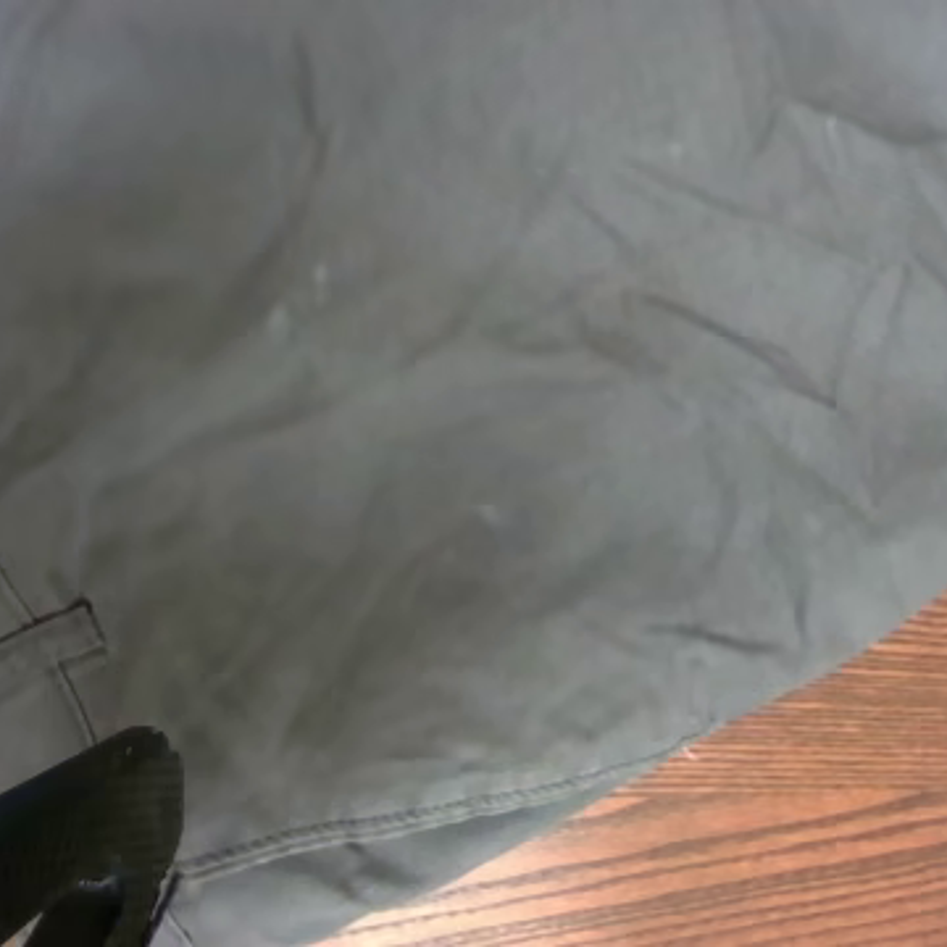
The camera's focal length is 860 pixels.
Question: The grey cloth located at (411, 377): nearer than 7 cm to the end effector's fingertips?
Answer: no

